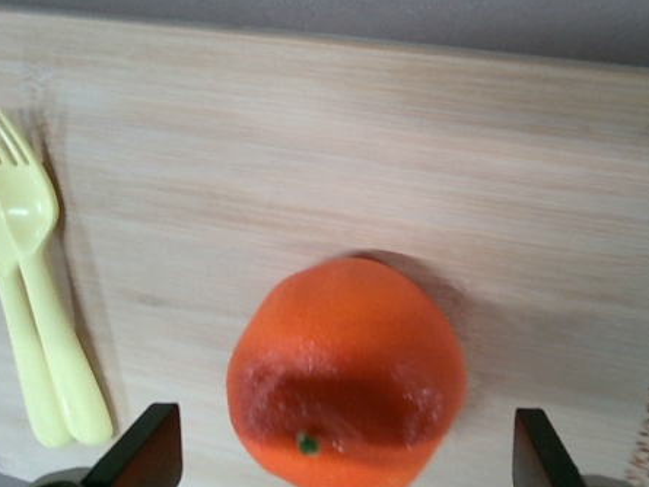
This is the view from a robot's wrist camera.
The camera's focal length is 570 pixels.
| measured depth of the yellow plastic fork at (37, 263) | 237 mm |
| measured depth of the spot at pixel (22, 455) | 313 mm |
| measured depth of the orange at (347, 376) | 158 mm |
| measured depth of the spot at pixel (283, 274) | 212 mm |
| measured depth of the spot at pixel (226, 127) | 195 mm |
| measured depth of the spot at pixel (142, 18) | 200 mm |
